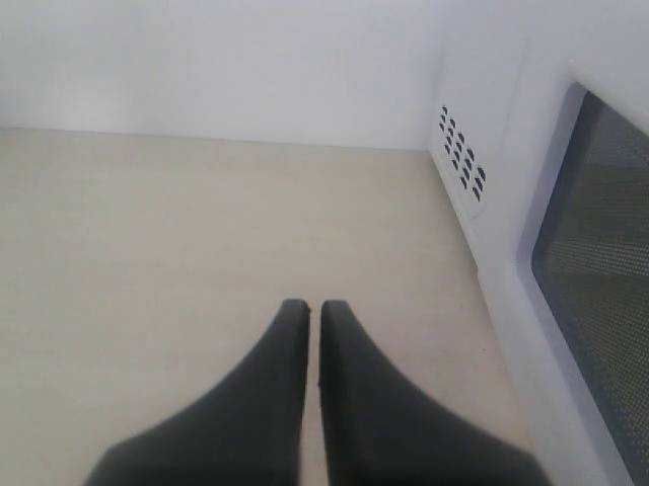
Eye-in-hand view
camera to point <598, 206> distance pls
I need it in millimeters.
266 mm

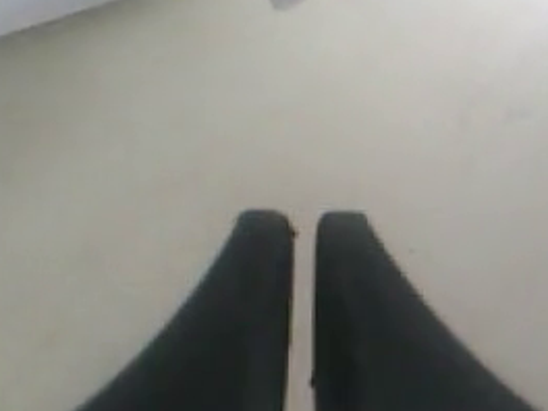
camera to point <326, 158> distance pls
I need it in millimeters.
471 mm

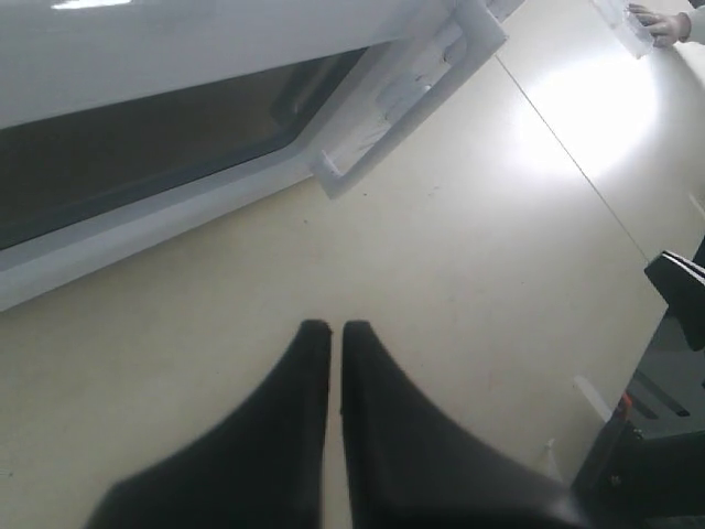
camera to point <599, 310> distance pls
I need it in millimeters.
644 mm

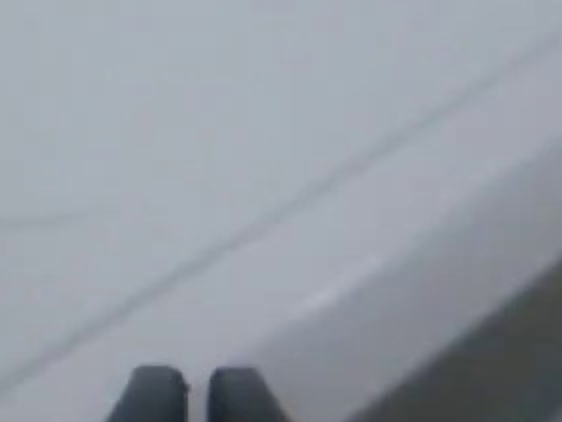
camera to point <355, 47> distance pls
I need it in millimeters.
298 mm

